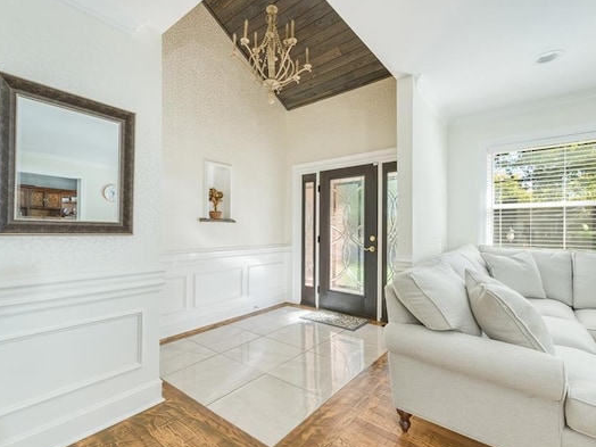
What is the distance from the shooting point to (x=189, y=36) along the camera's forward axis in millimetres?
3503

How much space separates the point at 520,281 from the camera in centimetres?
288

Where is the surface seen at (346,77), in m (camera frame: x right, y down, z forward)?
(0.62, -1.90, 4.06)

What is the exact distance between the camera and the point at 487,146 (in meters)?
3.69

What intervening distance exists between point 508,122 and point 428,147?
46.2 inches

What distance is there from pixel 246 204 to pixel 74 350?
8.91 ft

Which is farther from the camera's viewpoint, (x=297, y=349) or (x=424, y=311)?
(x=297, y=349)

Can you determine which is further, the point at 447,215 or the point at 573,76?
the point at 447,215

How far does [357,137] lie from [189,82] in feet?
7.19

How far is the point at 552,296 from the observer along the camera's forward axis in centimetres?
283

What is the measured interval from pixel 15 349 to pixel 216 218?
2.36 metres

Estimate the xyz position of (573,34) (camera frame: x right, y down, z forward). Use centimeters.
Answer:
(196, -134, 228)

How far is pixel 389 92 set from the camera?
3.85 meters

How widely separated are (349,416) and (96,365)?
5.23ft

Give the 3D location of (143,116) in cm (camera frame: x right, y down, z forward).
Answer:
(-104, -72, 203)

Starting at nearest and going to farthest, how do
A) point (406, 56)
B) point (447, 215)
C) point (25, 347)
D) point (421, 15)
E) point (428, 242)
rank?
point (25, 347) < point (421, 15) < point (406, 56) < point (428, 242) < point (447, 215)

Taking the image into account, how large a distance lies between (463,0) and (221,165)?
9.20 feet

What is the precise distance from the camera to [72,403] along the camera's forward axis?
1.65 metres

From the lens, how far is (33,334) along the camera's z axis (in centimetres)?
152

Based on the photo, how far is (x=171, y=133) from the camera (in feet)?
10.8

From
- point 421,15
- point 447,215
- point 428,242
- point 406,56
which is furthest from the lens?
point 447,215

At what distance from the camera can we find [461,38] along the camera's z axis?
2.30 metres

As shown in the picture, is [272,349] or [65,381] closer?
[65,381]
